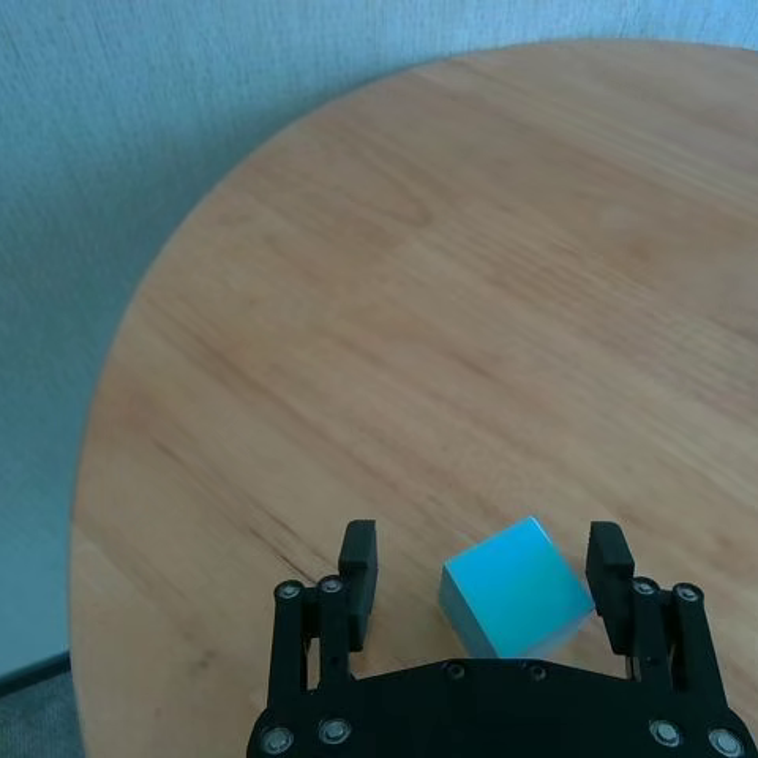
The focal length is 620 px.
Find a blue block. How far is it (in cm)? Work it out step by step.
Pixel: (512, 599)
Edges: (457, 630), (565, 565)
Size in the image = √((565 − 457)² + (630 − 565)²) = 126 px
Actual size ≈ 3.6 cm
Distance = focal length × actual size / size in the image = 620 × 3.6 / 126 = 17.7 cm
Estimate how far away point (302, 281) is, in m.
0.27
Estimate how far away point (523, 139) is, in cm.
35.0
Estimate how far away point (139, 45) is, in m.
0.33
